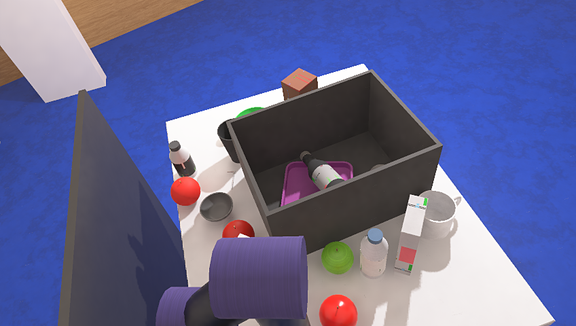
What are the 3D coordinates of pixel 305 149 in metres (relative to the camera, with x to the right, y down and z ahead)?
(0.050, -0.038, 1.132)

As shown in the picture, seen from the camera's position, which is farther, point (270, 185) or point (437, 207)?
point (270, 185)

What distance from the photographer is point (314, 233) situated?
2.929ft

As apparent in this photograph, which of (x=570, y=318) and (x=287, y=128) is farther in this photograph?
(x=570, y=318)

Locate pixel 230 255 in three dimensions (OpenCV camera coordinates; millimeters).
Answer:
(-52, 84, 359)

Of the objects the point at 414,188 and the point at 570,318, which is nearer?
the point at 414,188

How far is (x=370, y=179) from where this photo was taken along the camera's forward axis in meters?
0.82

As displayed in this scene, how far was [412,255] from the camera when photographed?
811 mm

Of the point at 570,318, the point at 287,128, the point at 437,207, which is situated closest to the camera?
the point at 437,207

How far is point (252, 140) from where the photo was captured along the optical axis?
102.8cm

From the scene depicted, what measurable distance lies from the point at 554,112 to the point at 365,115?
5.911 feet

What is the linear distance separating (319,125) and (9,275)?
1960mm

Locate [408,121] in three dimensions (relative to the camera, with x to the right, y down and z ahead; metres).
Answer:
(0.280, -0.097, 0.917)

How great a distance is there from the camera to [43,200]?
2.38 metres

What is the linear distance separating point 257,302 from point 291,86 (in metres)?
0.80

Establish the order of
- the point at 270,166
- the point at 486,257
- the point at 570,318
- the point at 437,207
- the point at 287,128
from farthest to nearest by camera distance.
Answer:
1. the point at 570,318
2. the point at 270,166
3. the point at 287,128
4. the point at 437,207
5. the point at 486,257

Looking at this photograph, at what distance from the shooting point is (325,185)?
3.077 ft

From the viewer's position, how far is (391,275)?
89.2 cm

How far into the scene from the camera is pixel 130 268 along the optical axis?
3.534ft

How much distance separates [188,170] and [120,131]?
1.80 meters

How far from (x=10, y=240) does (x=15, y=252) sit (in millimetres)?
104

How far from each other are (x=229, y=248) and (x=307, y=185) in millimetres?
716

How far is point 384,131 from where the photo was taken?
1066 mm
